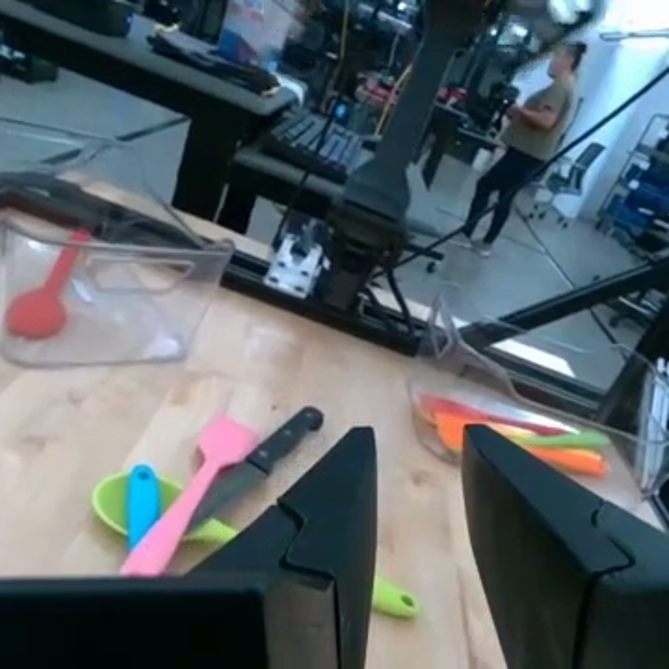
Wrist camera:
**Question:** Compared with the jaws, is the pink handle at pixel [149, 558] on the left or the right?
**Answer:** The pink handle at pixel [149, 558]? left.

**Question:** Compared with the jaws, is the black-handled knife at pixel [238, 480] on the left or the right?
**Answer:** The black-handled knife at pixel [238, 480]? left.

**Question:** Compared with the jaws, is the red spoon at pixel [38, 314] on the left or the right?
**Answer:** The red spoon at pixel [38, 314]? left.

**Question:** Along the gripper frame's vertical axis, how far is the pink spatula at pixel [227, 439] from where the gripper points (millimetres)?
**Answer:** It's 159 millimetres down in the gripper's frame.

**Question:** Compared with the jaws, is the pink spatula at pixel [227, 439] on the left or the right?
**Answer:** The pink spatula at pixel [227, 439]? left.

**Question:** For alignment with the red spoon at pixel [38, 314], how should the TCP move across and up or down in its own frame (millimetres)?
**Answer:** Move the gripper 231 millimetres left and 69 millimetres down.

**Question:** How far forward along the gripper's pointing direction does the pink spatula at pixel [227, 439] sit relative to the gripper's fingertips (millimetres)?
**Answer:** Approximately 285 millimetres.

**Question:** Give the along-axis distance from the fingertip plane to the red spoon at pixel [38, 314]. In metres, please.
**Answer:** About 0.296 metres.

